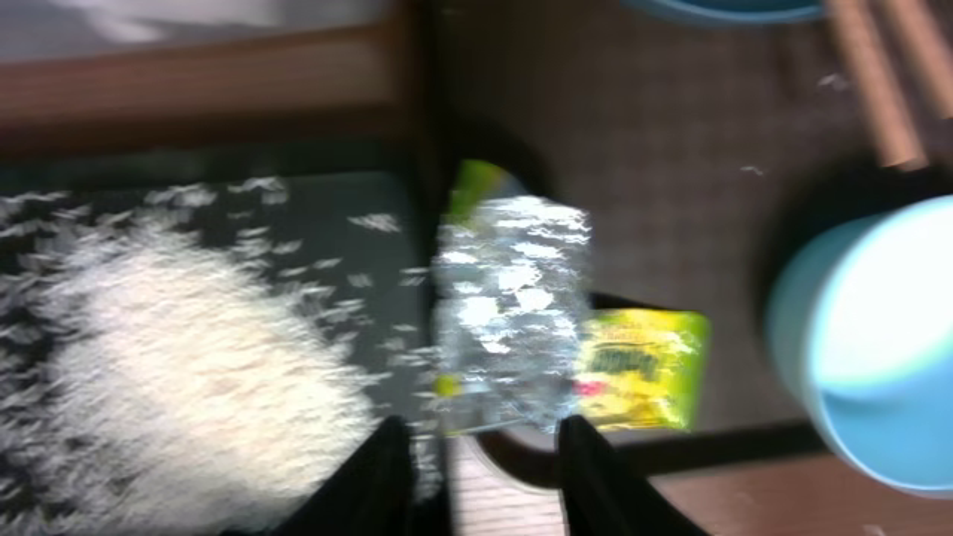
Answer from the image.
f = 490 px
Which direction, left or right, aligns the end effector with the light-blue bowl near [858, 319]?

right

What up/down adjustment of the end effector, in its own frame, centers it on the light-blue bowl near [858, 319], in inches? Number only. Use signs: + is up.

-2.1

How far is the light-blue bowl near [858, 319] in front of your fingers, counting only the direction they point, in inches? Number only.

5.1

